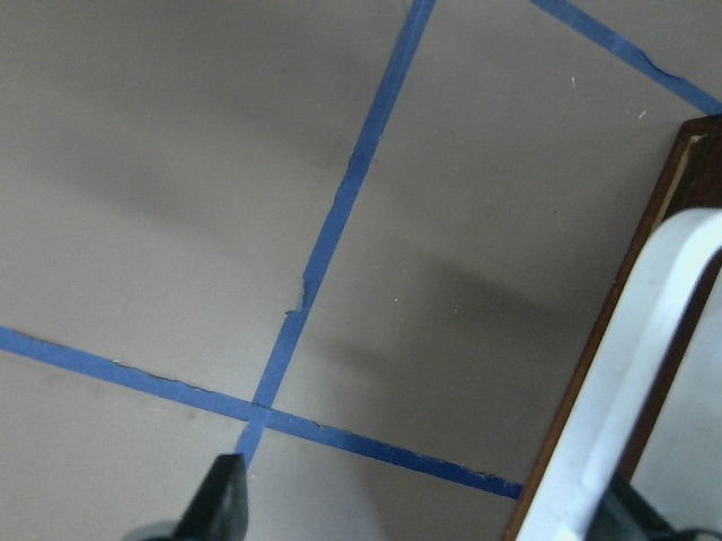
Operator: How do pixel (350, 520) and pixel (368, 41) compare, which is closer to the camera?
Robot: Pixel (368, 41).
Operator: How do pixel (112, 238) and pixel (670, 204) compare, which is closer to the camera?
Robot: Pixel (112, 238).
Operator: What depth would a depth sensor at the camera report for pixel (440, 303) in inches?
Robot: 10.7 in.
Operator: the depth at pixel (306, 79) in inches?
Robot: 9.4 in.
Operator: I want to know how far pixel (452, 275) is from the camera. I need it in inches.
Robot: 10.7 in.
